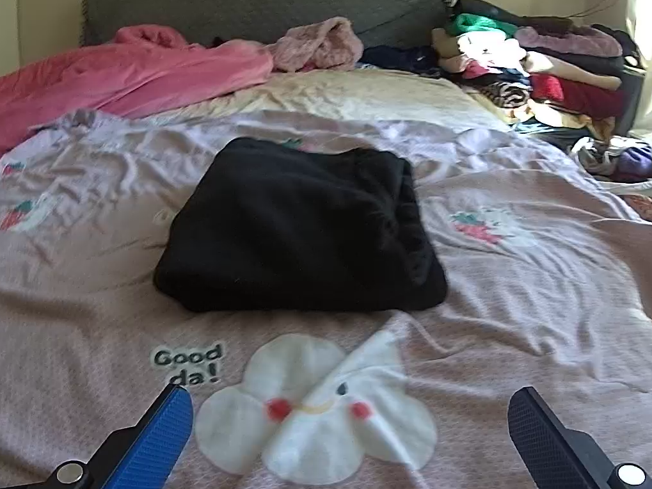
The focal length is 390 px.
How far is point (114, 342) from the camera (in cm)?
23.0
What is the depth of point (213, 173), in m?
0.32
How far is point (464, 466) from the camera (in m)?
0.18
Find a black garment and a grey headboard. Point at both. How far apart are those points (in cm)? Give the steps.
Black garment: at (277, 226), depth ≈ 26.2 cm
Grey headboard: at (256, 0), depth ≈ 165.6 cm
Gap in the image plane ≈ 152.4 cm
Depth gap = 165.6 - 26.2 = 139.4 cm
Straight-line distance = sqrt(gap in the image plane^2 + depth gap^2) = sqrt(152.4^2 + 139.4^2) = 206.5 cm
